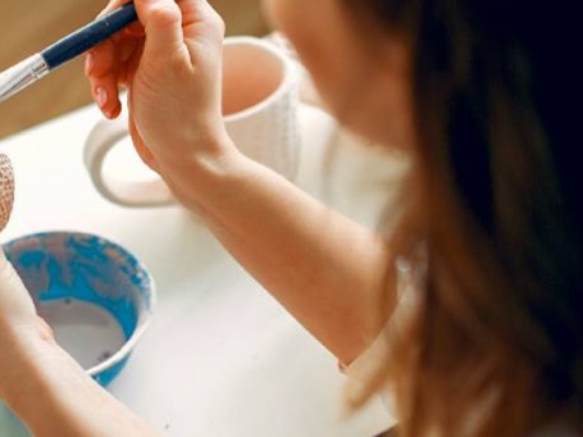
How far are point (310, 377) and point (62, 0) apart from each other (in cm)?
119

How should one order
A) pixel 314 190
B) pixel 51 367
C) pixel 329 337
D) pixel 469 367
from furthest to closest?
pixel 314 190 → pixel 329 337 → pixel 51 367 → pixel 469 367

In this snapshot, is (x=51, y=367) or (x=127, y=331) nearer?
(x=51, y=367)

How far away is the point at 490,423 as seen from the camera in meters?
0.47

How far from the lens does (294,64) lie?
0.80 metres

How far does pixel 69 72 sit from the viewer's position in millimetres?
1724

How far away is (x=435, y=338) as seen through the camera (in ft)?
1.59

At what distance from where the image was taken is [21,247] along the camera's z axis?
75 cm

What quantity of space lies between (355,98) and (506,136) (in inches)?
3.1

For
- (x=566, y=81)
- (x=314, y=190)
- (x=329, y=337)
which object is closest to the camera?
(x=566, y=81)

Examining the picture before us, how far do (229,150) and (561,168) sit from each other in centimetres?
34

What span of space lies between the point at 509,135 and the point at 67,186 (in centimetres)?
50

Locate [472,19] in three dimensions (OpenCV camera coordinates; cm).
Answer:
(6, -7, 41)

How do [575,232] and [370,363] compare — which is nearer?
[575,232]

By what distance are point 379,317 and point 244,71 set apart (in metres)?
0.27

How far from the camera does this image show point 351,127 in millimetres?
491

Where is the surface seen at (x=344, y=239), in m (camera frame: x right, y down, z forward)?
(0.03, 0.01, 0.71)

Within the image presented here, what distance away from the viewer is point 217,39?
0.71 m

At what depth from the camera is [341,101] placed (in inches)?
19.1

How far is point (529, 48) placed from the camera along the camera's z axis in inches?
15.9

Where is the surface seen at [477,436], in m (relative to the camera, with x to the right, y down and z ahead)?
(0.07, 0.09, 0.47)

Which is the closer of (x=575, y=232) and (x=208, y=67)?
(x=575, y=232)

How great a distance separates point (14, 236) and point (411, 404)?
1.32 feet
